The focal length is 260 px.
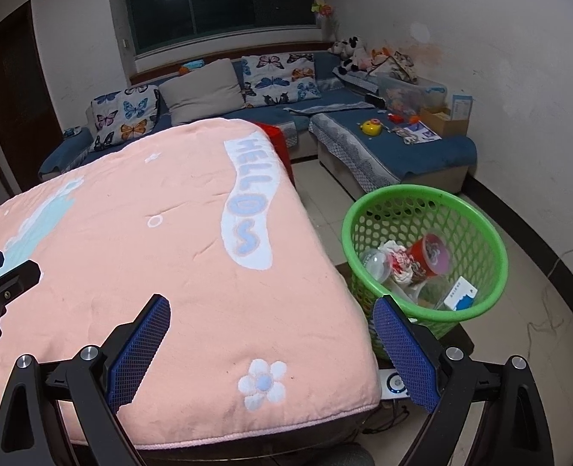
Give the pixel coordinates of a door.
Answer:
[17,89]

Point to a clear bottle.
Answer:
[374,267]

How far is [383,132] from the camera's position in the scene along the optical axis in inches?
50.03

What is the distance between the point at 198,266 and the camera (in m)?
0.29

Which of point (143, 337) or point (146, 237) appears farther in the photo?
point (146, 237)

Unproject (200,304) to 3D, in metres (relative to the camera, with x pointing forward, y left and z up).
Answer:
(0.256, 0.088, -0.075)

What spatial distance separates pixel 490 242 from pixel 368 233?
0.720 feet

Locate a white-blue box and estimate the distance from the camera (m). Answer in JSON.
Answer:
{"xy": [460, 293], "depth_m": 0.333}

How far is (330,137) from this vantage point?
139.2cm

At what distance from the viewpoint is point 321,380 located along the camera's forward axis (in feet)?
0.64

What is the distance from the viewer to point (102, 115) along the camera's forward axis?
1.51 m

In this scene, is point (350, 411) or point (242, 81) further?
point (242, 81)

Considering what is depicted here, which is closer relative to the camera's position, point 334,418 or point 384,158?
point 334,418

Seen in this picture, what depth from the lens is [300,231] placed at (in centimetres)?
32.7

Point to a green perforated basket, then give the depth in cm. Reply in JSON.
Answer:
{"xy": [428, 211], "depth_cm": 44.0}

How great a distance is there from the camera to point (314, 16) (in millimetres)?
2279

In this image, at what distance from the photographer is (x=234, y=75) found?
1.77m

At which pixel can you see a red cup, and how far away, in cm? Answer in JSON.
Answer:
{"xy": [432, 254], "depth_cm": 42.2}

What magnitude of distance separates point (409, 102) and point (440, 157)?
477 millimetres

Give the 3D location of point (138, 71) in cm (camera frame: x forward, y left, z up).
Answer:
(199.4, 148.6, 163.0)

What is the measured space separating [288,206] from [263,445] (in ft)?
0.97

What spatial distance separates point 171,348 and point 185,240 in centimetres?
15.2
